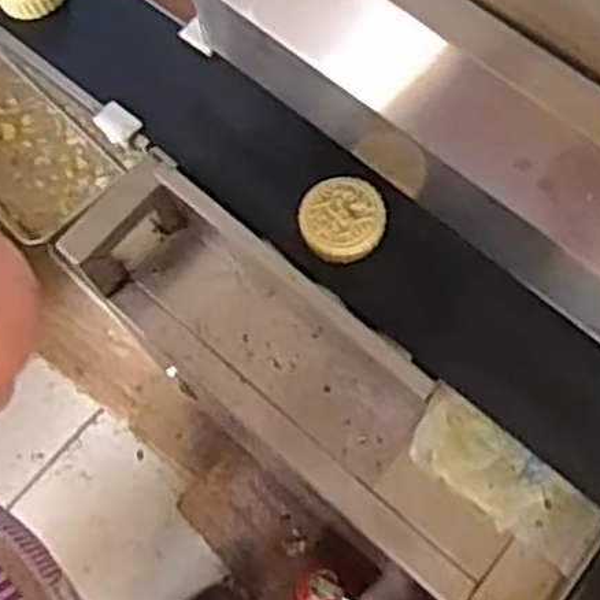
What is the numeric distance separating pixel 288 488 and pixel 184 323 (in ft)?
1.996

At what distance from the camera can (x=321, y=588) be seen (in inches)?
50.01

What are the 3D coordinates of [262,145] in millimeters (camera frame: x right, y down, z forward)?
(-33, -137, 807)

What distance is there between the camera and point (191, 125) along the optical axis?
2.805 ft

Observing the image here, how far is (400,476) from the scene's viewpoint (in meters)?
0.814

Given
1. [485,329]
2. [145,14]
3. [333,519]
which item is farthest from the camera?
[333,519]

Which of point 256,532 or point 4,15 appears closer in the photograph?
point 4,15

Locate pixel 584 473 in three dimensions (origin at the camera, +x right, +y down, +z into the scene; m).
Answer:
(0.229, 0.138, 0.739)

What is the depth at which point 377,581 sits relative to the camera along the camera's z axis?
137.4 cm

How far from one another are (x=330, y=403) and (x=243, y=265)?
163 millimetres

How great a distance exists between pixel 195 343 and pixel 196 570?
658 millimetres

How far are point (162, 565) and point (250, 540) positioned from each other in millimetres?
134

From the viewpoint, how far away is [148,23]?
2.853 feet

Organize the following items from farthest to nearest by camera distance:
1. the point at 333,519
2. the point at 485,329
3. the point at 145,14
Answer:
the point at 333,519 → the point at 145,14 → the point at 485,329

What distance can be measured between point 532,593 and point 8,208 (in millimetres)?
1101

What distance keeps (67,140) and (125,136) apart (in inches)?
32.49

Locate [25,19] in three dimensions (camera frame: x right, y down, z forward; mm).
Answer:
(-267, -273, 886)

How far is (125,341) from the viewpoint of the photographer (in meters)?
1.510

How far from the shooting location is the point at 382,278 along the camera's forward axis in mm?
778

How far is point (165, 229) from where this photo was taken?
2.966ft

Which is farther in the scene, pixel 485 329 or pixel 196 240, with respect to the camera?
pixel 196 240

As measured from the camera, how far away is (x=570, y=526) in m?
0.788

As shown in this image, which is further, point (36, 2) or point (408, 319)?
point (36, 2)
